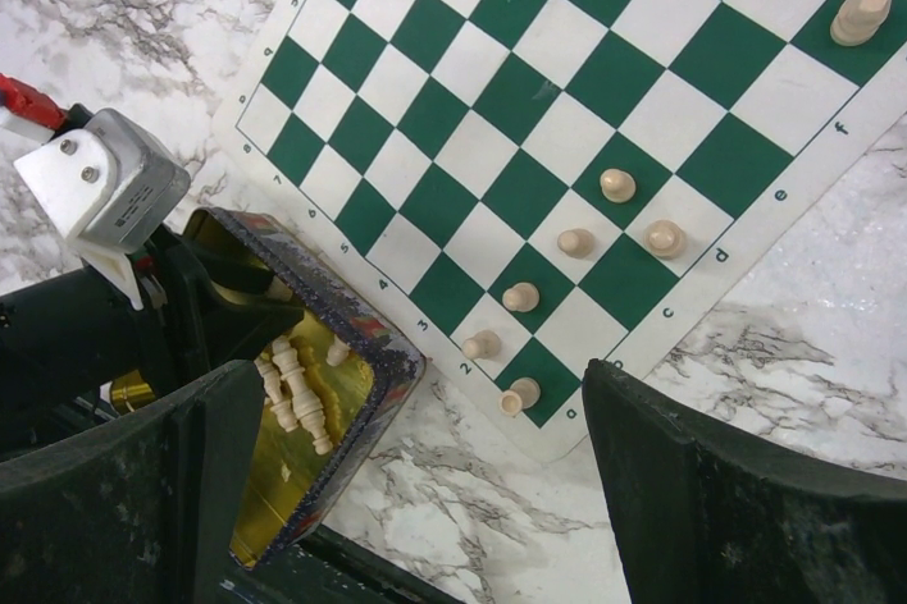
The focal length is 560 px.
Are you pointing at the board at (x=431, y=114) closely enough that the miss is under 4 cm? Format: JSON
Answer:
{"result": false}
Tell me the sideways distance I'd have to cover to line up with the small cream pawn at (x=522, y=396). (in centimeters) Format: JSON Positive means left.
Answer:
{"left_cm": -5.1}
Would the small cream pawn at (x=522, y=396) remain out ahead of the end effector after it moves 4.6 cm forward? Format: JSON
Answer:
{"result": true}
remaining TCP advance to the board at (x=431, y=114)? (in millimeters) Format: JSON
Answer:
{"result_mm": 216}
